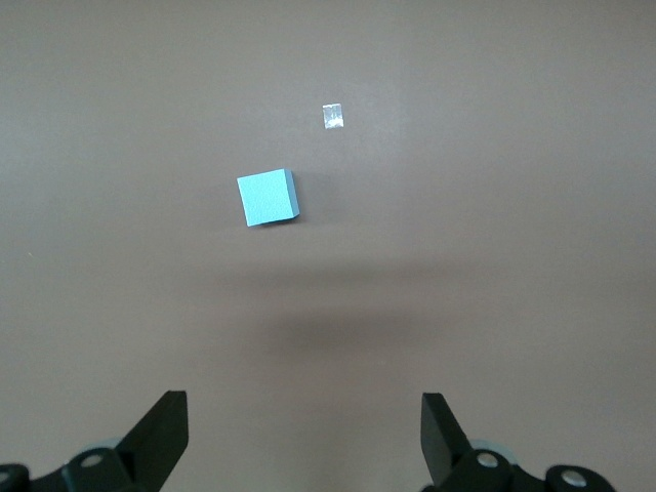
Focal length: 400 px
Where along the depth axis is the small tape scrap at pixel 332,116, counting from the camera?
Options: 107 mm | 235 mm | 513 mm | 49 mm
513 mm
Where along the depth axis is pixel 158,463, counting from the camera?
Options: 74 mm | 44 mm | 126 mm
126 mm
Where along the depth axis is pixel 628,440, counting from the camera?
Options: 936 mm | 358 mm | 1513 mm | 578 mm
578 mm
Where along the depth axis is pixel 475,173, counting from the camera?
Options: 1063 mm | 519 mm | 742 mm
519 mm
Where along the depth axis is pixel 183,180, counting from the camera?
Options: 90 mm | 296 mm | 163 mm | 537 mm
537 mm
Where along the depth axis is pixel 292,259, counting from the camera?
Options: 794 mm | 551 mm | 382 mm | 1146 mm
551 mm
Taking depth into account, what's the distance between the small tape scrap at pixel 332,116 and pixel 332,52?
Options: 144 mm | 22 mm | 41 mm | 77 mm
77 mm
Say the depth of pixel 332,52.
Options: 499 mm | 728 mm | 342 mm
499 mm
